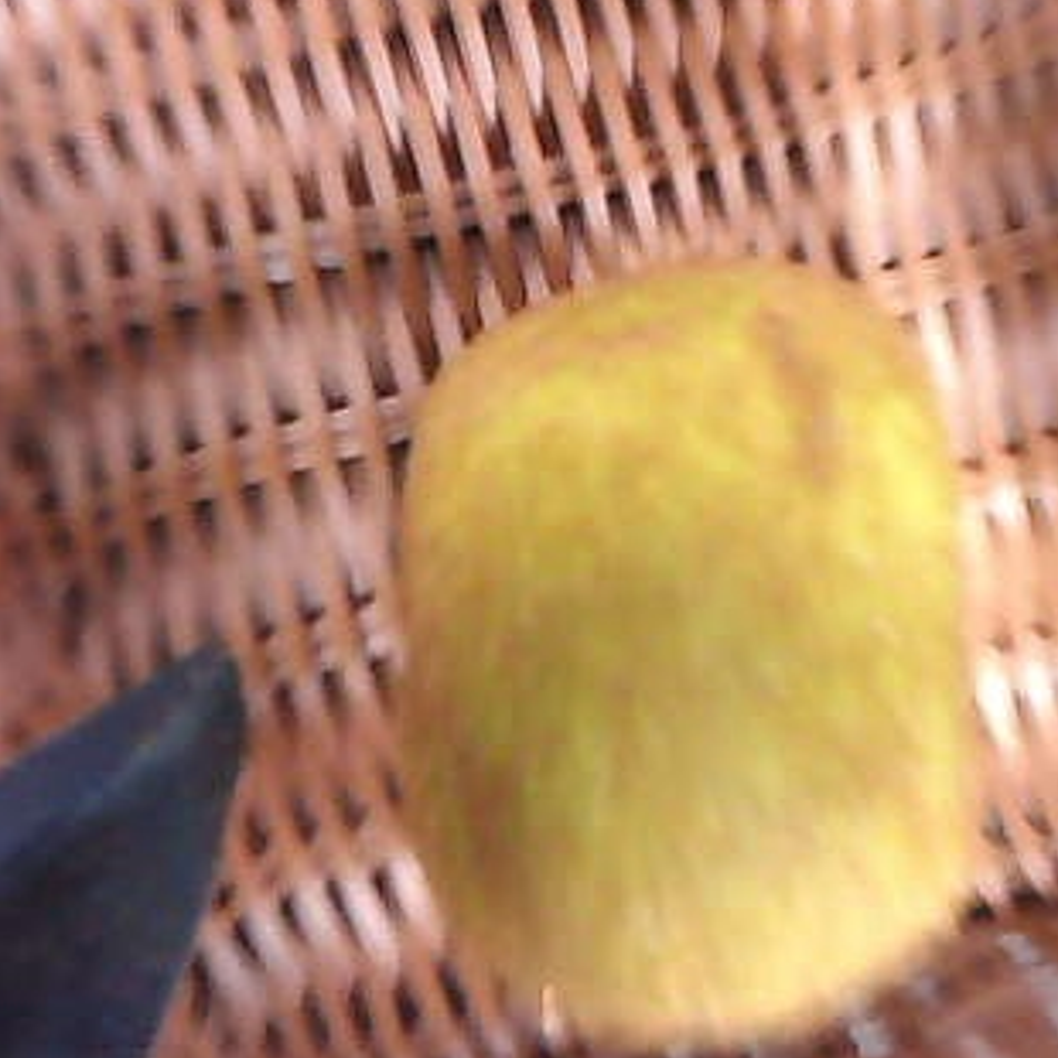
Test: the brownish-yellow oval fruit width greater than 0.029 meters? (Y/N) Y
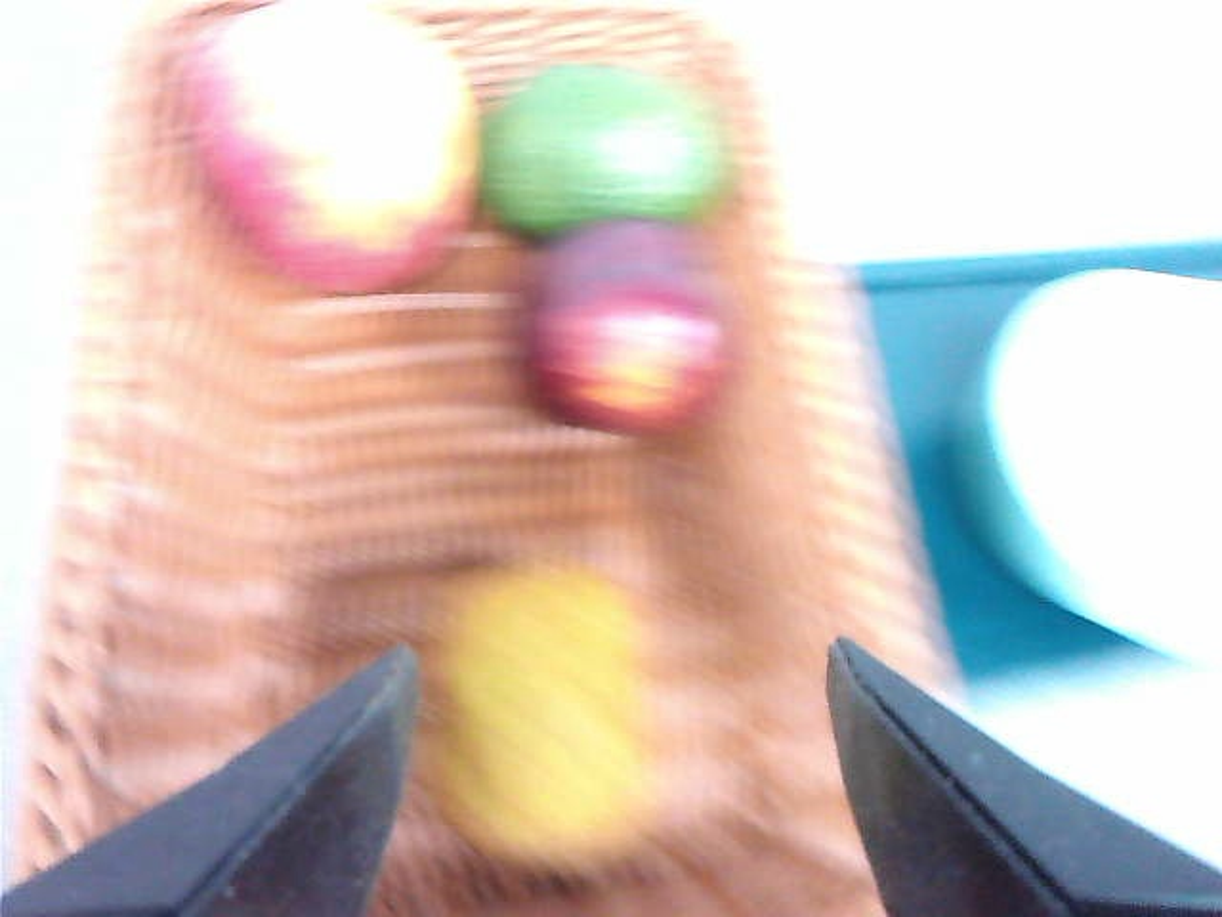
Test: the green fruit width greater than 0.03 meters? (Y/N) Y
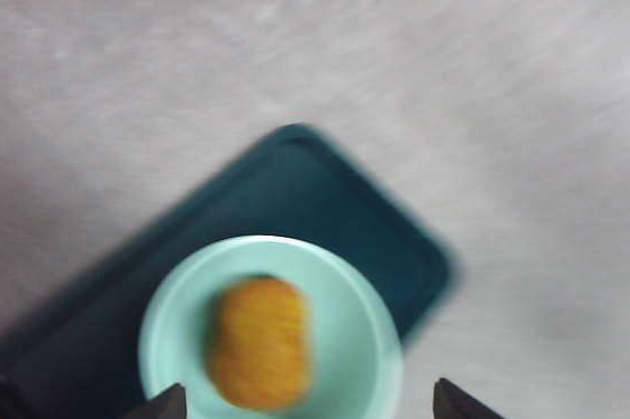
Test: the brownish-orange fruit width greater than 0.04 meters? (Y/N) Y
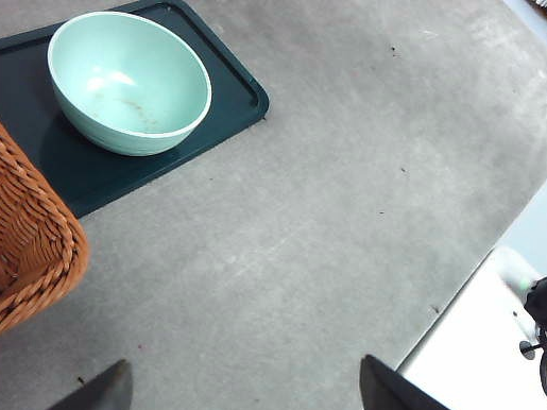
Test: the bowl width greater than 0.076 meters? (Y/N) Y
